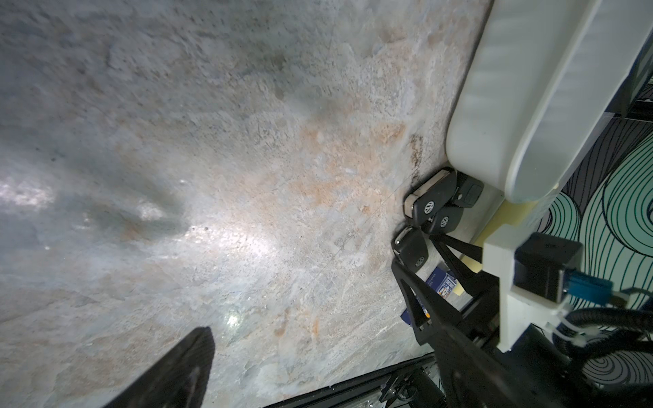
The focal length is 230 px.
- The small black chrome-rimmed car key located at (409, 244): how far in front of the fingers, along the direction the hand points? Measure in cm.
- Still 13.0 cm.
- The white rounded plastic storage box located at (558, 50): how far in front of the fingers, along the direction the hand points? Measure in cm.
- Still 9.4 cm.
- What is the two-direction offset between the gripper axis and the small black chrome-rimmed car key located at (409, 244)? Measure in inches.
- Shift 3.5 in to the right and 1.9 in down.
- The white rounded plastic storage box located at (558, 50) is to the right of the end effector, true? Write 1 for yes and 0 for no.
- 1
